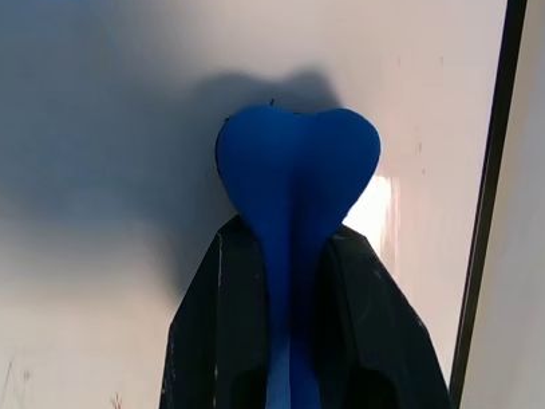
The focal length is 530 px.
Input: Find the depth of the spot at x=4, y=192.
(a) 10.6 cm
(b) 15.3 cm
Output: a
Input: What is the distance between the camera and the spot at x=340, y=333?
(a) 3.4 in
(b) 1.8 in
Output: a
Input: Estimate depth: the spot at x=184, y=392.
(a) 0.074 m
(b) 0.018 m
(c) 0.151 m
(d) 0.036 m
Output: a
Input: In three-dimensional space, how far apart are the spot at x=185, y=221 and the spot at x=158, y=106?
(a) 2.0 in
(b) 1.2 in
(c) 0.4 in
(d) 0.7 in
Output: b
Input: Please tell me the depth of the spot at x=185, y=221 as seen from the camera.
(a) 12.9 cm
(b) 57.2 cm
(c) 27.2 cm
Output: a
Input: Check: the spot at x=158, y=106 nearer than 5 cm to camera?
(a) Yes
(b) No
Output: b
